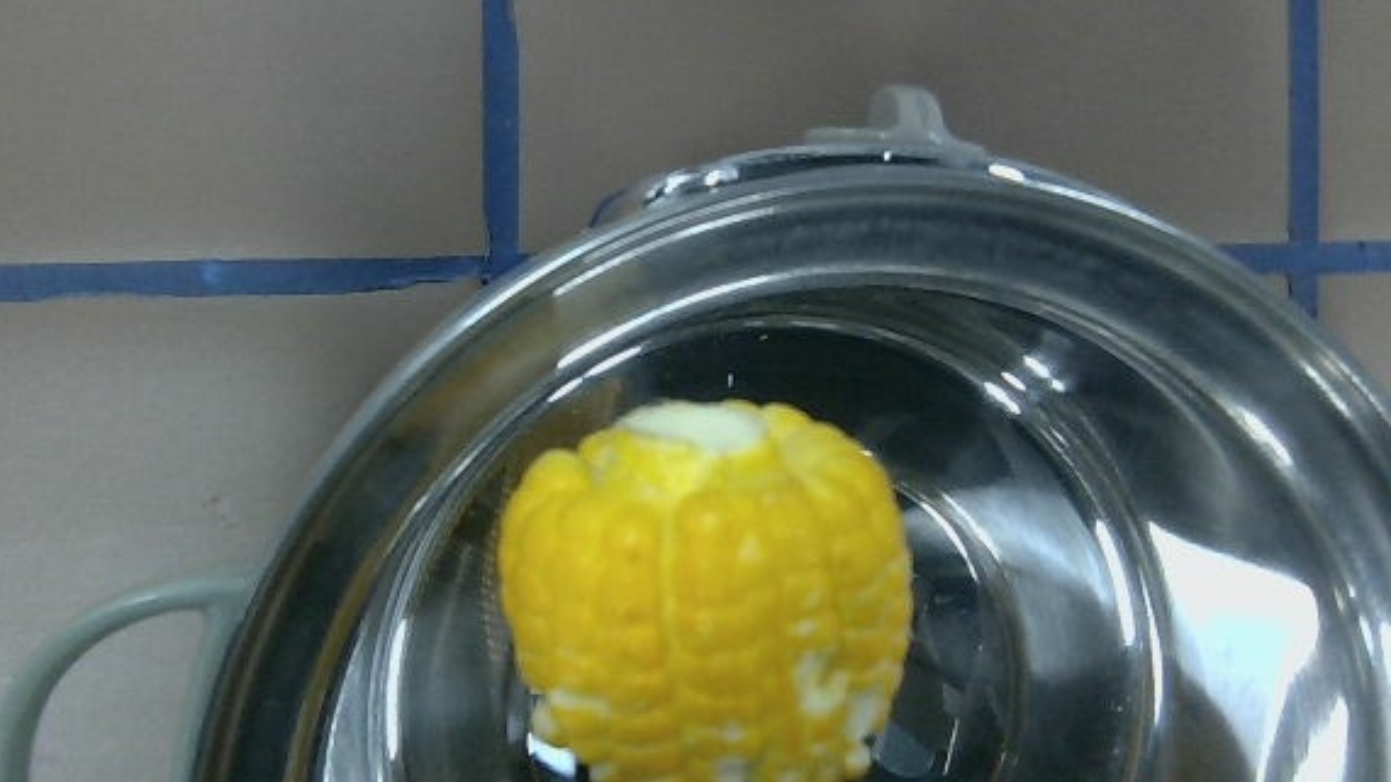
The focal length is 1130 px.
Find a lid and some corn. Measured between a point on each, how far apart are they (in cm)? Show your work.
Lid: at (1138, 461), depth ≈ 23.3 cm
Corn: at (705, 563), depth ≈ 13.0 cm
Gap in the image plane ≈ 9.7 cm
Depth gap = 23.3 - 13.0 = 10.3 cm
Total distance = sqrt(gap in the image plane^2 + depth gap^2) = sqrt(9.7^2 + 10.3^2) = 14.1 cm
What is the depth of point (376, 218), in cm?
30.5
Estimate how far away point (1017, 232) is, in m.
0.188
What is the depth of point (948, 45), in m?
0.316
